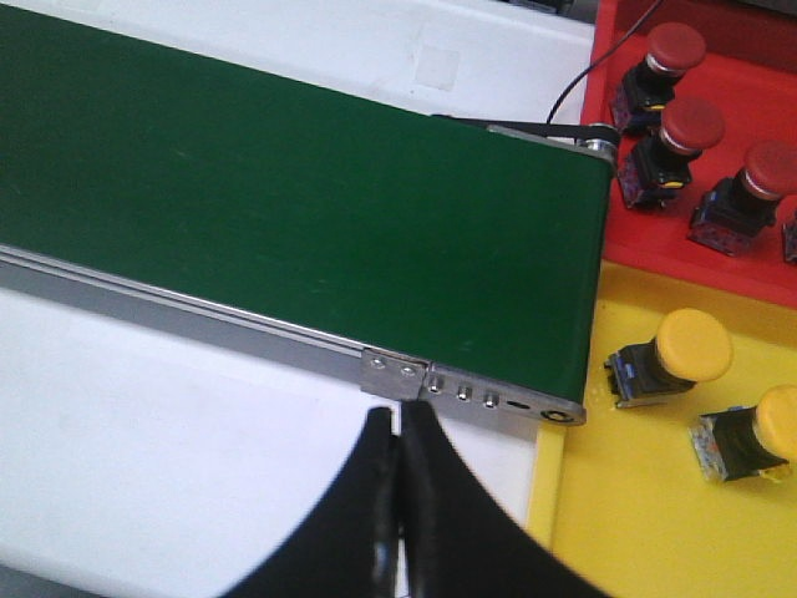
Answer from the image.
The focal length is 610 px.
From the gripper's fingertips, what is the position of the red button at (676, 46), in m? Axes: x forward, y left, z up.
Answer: (0.277, -0.177, 0.183)
